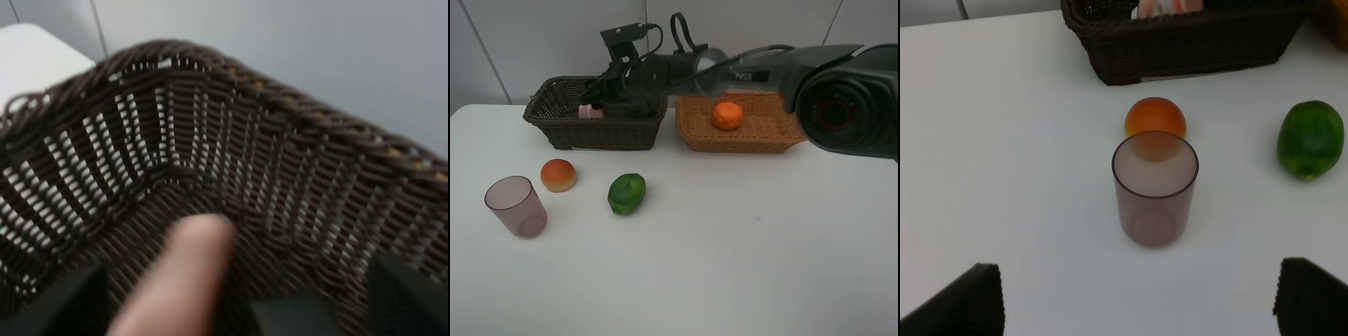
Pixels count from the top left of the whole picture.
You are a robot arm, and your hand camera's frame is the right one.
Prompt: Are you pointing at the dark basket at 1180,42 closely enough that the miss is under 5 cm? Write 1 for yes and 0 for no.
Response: 0

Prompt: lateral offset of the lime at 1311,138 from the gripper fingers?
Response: Right by 18.5 cm.

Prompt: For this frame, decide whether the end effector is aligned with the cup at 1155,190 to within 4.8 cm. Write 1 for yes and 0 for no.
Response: 0

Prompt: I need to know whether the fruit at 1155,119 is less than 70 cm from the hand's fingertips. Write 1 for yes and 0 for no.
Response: 1

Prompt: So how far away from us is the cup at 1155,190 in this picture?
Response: 32.9 cm.

